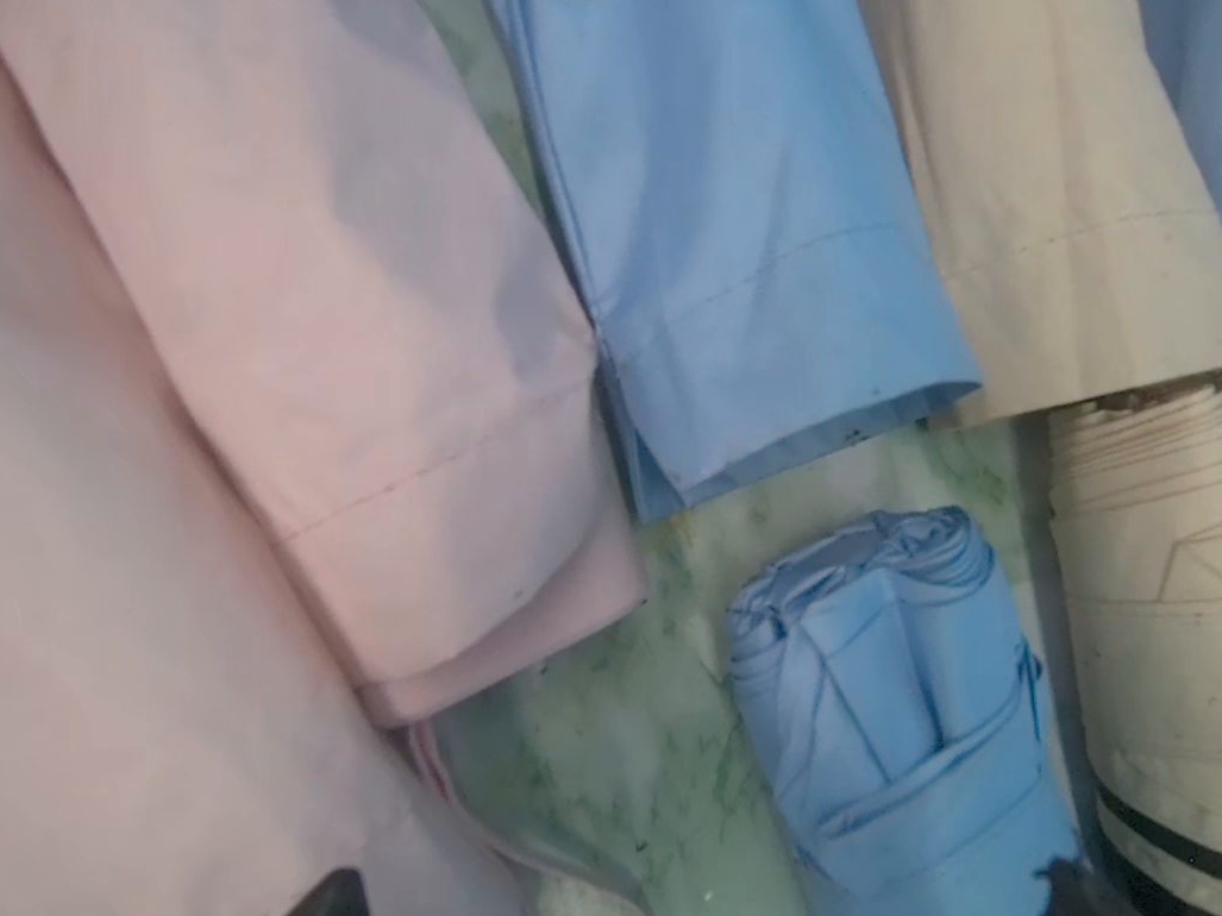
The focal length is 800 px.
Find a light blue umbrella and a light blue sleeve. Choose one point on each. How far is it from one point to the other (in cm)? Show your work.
Light blue umbrella: pixel (891, 679), depth ≈ 14.0 cm
Light blue sleeve: pixel (716, 144), depth ≈ 13.3 cm
Difference in the image plane ≈ 9.0 cm
Depth difference = 14.0 - 13.3 = 0.7 cm
Straight-line distance = sqrt(difference in the image plane^2 + depth difference^2) = sqrt(9.0^2 + 0.7^2) = 9.0 cm
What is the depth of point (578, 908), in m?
0.161
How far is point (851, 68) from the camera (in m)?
0.144
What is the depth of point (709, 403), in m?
0.133
